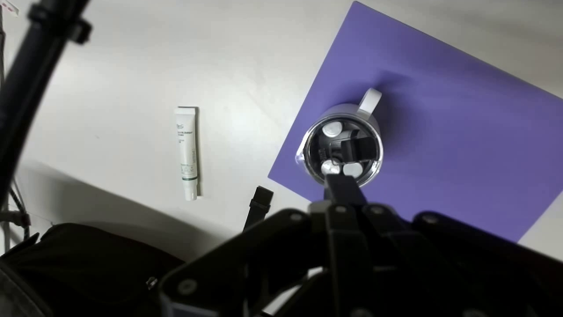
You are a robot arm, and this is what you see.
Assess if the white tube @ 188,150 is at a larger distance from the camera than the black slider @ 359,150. Yes.
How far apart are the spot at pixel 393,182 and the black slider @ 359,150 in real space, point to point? The vector from the spot at pixel 393,182 to the black slider @ 359,150 has a length of 4.9 inches.
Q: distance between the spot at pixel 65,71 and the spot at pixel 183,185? The real-world distance between the spot at pixel 65,71 and the spot at pixel 183,185 is approximately 10.6 inches.
